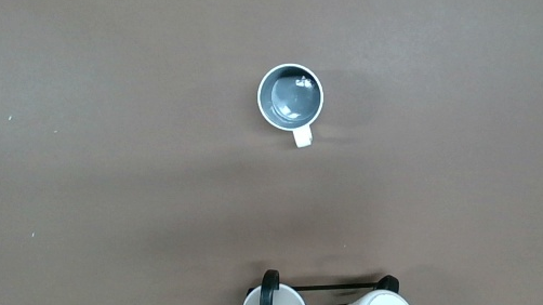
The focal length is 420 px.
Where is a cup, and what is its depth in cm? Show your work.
Pixel: (290, 92)
Endpoints: (258, 93), (319, 112)
Apparent size = √((319 − 258)² + (112 − 93)²) = 64 px
Real size ≈ 8.7 cm
Depth = focal length × real size ÷ apparent size = 420 × 8.7 ÷ 64 = 57.1 cm
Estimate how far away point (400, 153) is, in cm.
62.9
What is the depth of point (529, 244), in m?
0.65
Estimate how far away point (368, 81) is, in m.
0.61
